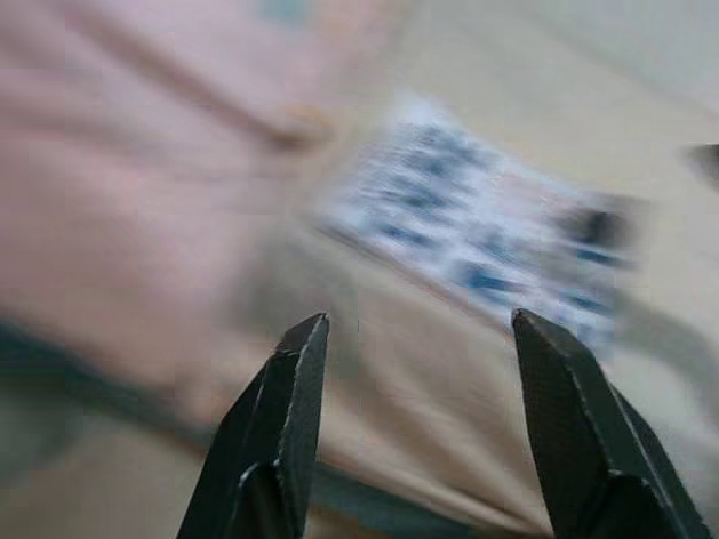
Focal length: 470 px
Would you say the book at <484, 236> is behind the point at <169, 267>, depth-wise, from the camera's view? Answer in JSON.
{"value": true}
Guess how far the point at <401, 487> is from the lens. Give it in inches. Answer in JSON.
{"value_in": 13.1}
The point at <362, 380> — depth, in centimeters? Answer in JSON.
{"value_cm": 29.9}
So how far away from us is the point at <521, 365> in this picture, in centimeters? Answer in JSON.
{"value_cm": 10.5}
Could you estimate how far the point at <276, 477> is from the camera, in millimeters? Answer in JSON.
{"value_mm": 71}
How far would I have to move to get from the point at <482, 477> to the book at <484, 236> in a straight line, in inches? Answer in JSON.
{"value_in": 6.4}
